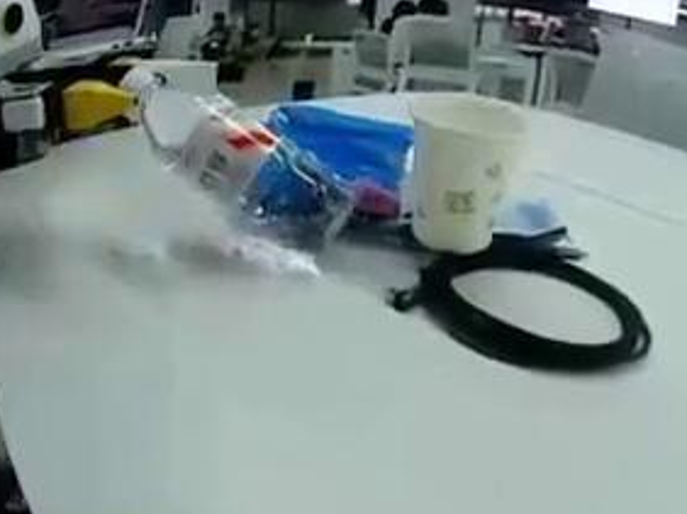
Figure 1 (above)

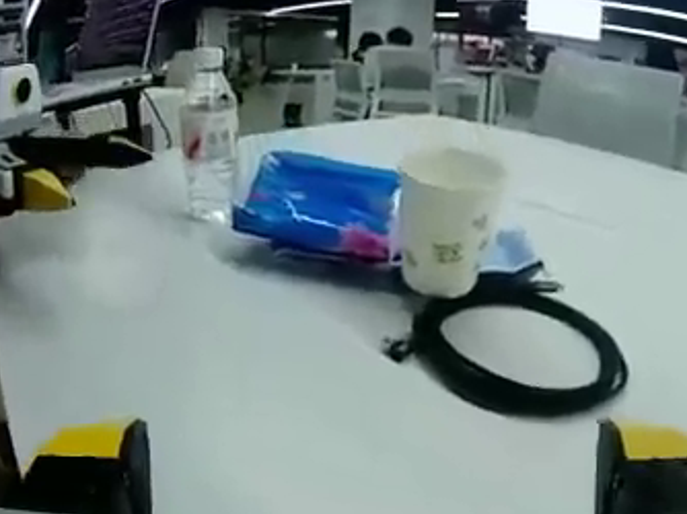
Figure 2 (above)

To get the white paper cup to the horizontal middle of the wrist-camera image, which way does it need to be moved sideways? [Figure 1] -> left
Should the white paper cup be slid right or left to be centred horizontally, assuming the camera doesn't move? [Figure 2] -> left
